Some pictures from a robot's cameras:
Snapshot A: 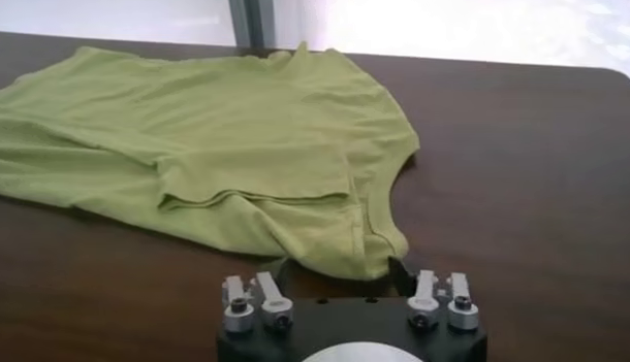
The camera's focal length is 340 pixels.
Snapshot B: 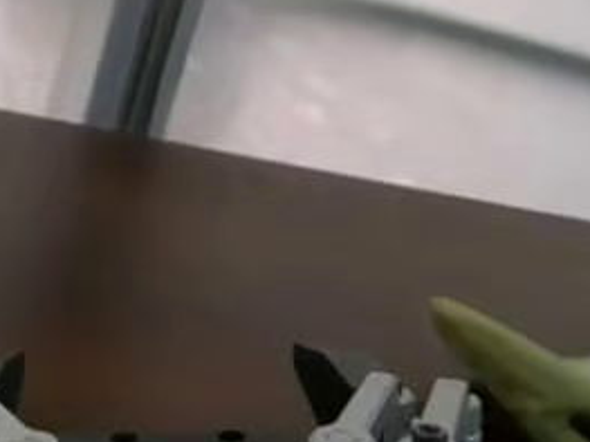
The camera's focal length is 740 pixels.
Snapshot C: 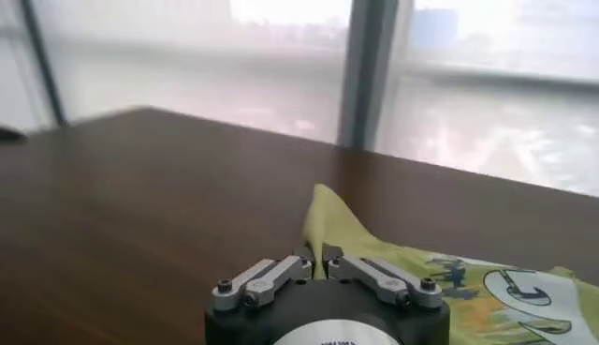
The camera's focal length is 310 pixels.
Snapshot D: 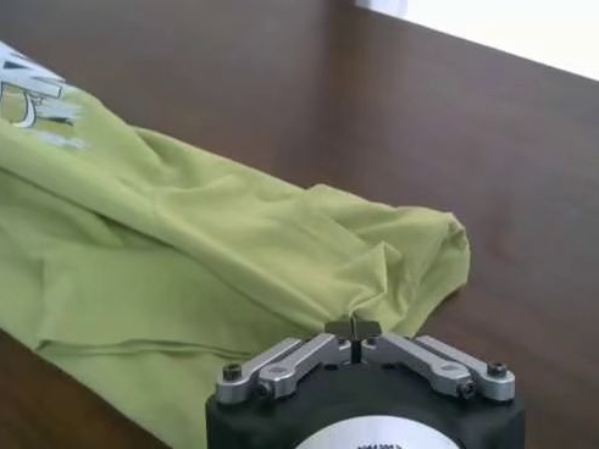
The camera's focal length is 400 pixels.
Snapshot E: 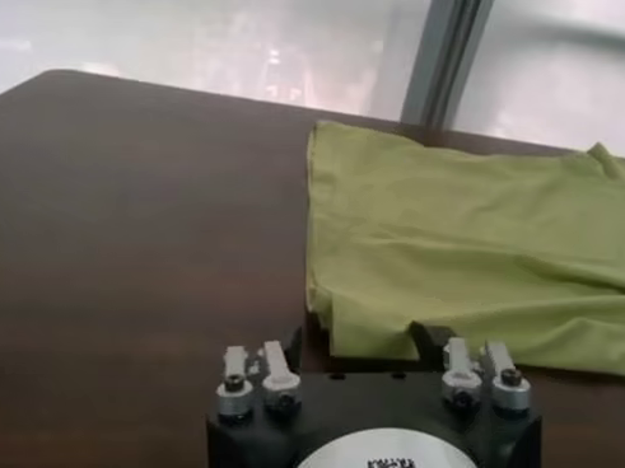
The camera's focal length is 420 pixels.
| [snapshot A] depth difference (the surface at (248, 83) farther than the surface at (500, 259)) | 23.0 cm |
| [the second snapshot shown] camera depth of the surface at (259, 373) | 44.8 cm |
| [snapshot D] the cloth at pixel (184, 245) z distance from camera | 28.8 cm |
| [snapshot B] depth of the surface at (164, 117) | 85.2 cm |
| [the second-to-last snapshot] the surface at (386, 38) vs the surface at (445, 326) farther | the surface at (386, 38) |
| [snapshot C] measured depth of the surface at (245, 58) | 86.2 cm |
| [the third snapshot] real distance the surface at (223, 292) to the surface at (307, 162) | 49.0 cm |
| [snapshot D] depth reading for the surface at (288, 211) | 30.2 cm |
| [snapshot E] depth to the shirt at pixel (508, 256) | 33.1 cm |
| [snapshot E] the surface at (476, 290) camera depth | 30.5 cm |
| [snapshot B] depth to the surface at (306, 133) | 93.9 cm |
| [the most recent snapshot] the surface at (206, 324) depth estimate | 27.7 cm |
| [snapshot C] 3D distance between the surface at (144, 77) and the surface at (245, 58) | 40.1 cm |
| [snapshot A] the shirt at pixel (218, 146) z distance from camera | 37.8 cm |
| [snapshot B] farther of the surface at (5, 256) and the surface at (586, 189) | the surface at (586, 189) |
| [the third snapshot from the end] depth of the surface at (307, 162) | 62.9 cm |
